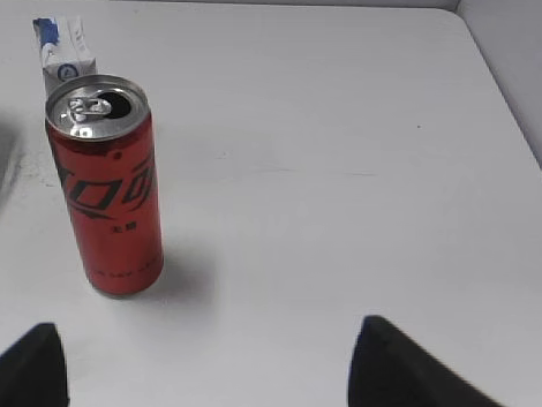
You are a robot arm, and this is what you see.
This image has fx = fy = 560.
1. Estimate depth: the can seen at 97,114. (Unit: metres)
0.287m
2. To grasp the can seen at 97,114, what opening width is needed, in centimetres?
5.1cm
